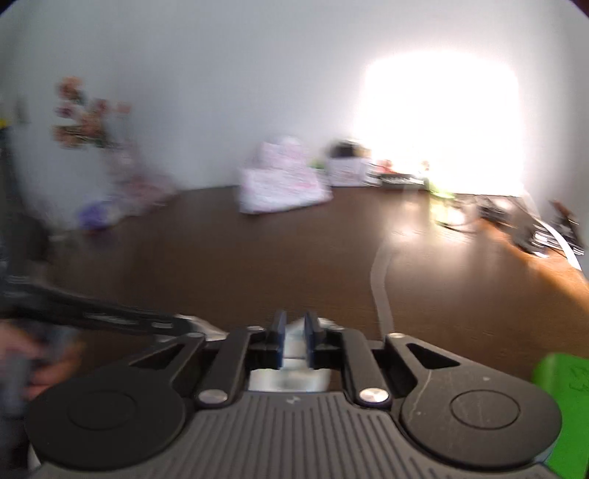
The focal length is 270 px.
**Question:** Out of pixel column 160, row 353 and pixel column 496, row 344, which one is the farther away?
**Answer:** pixel column 496, row 344

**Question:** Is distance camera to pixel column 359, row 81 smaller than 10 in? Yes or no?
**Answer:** No.

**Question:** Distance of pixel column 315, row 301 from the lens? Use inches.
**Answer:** 10.9

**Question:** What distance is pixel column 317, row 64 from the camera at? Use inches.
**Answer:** 22.5

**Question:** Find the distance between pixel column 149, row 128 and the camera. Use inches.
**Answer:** 32.5

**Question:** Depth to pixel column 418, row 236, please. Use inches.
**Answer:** 14.1

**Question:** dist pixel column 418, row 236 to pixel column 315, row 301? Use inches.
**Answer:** 7.3

